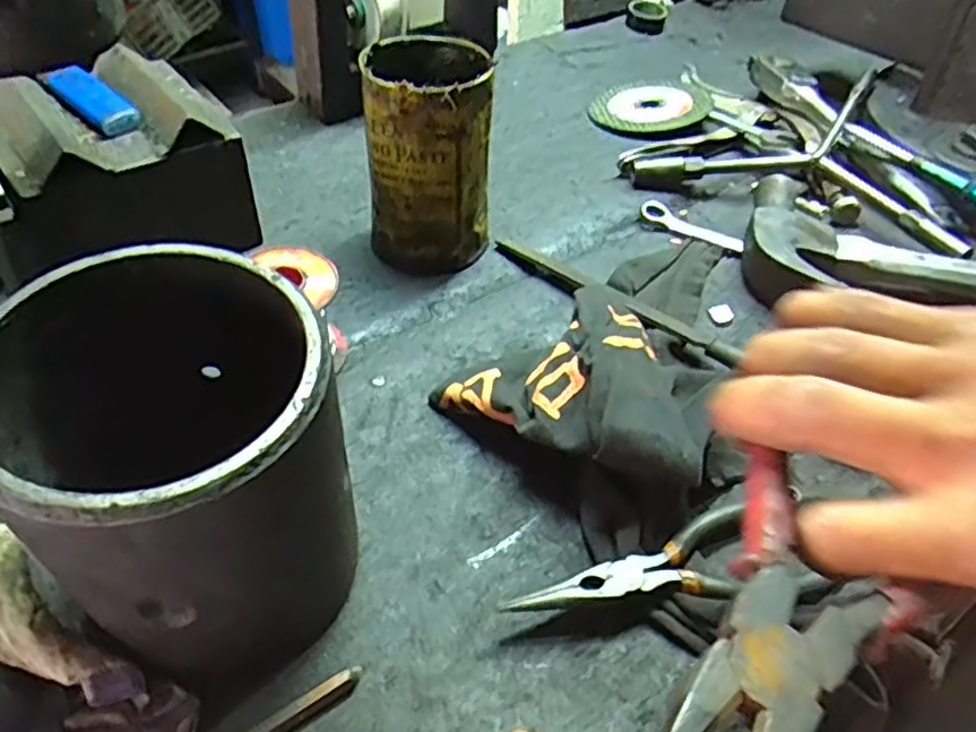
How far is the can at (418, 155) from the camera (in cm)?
43.9
